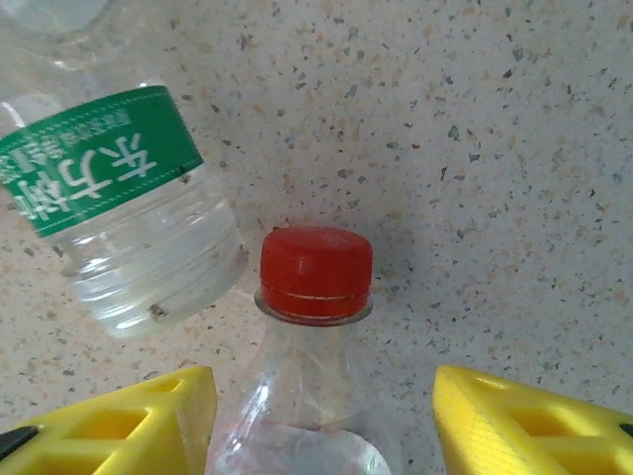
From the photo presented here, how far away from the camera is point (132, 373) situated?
141 mm

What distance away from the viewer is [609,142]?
0.12 m

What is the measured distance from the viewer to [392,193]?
120 millimetres

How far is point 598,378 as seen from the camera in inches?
5.66

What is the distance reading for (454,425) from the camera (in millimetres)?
81

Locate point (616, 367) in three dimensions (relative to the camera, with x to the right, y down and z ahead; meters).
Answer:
(0.111, 0.047, 0.142)

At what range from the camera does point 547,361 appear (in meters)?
0.14

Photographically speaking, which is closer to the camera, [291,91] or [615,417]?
[615,417]

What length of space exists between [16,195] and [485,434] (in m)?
0.10

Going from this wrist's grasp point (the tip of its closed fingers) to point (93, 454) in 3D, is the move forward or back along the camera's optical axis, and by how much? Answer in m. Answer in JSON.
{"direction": "back", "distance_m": 0.035}

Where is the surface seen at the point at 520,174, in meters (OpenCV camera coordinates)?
(0.062, -0.021, 0.118)

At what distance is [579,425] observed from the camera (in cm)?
6.4

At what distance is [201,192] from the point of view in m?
0.09

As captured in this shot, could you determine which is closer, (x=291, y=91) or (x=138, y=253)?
(x=138, y=253)

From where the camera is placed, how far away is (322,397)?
0.459ft

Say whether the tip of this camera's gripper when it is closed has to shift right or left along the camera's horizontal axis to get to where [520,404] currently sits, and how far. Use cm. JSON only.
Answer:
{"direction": "right", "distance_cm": 3.6}

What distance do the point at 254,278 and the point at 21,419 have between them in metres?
0.11

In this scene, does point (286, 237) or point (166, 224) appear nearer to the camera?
point (166, 224)

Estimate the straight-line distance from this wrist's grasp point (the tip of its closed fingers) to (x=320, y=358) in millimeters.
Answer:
43

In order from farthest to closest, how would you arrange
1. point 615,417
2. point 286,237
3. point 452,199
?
1. point 452,199
2. point 286,237
3. point 615,417

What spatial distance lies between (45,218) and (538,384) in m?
0.16

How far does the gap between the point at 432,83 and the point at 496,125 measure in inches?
0.90

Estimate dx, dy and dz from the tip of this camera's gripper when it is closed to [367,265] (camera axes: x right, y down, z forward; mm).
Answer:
(11, -28, 7)

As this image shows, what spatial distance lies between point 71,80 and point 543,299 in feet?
0.53

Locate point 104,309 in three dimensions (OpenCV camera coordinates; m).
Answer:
(-0.046, 0.014, 0.082)

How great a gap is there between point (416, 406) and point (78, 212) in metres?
0.13

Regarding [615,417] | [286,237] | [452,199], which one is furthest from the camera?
[452,199]
